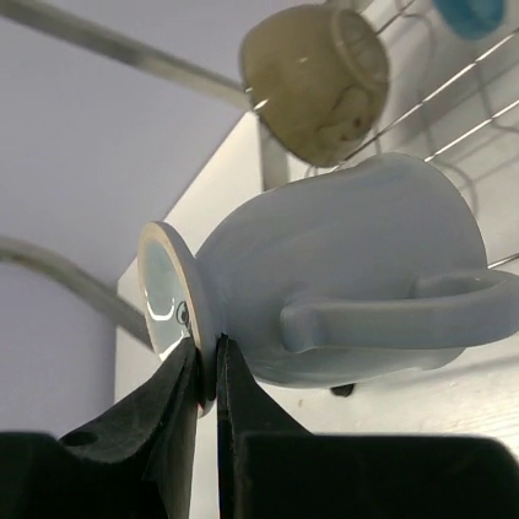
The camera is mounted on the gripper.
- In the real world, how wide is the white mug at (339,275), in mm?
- Around 70 mm
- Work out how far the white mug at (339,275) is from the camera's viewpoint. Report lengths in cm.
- Around 15.0 cm
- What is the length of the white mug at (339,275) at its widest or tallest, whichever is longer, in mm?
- Around 126 mm
